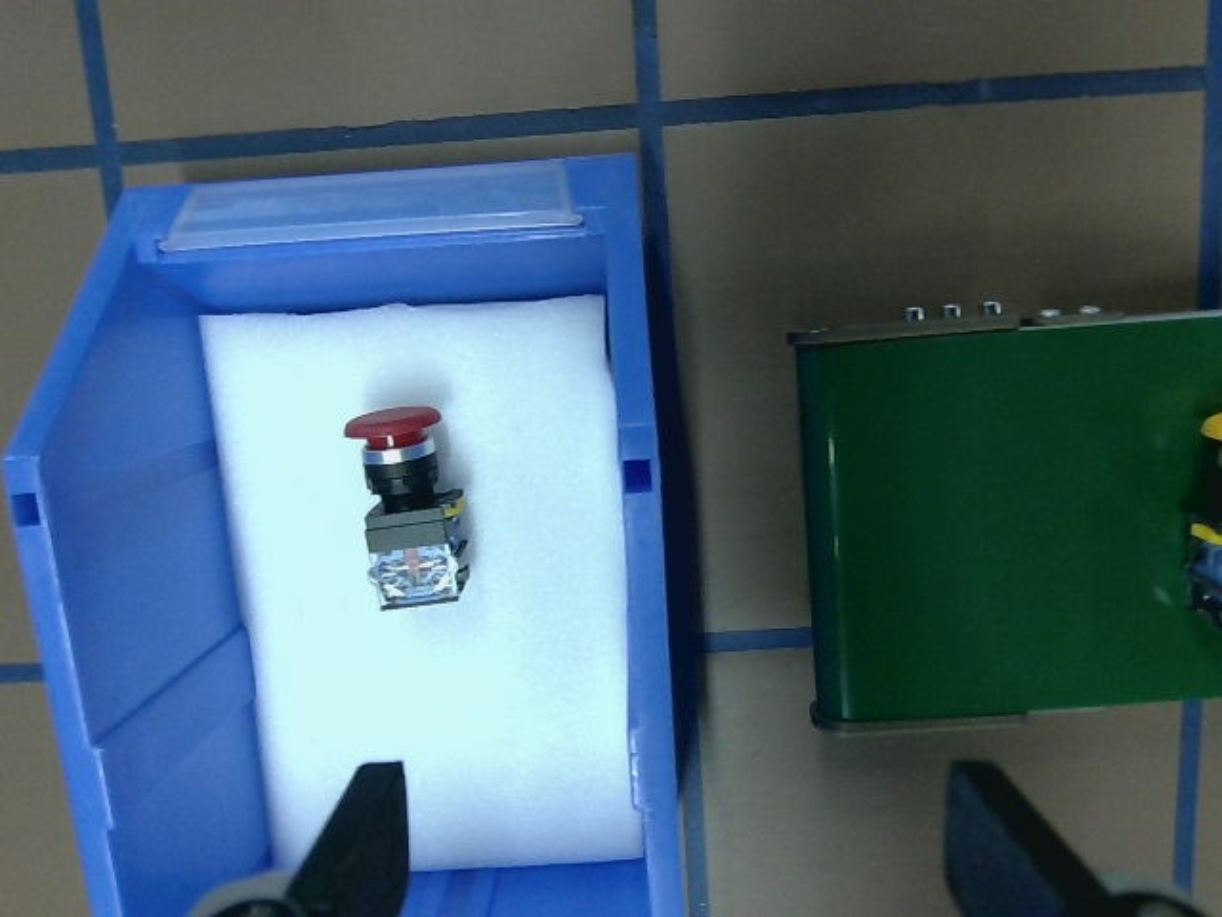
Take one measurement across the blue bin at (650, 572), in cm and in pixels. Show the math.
Real size ≈ 20.1 cm
Opposite edges: (21, 570), (663, 535)
Apparent size = √((663 - 21)² + (570 - 535)²) = 643 px
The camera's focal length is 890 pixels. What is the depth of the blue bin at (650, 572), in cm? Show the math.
Depth = focal length × real size / apparent size = 890 × 20.1 / 643 = 27.8 cm
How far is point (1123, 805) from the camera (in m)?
0.43
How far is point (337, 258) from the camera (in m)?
0.33
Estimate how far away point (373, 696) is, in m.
0.39
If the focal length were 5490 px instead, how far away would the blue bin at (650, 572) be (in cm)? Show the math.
Depth = focal length × real size / apparent size = 5490 × 20.1 / 643 = 171.6 cm
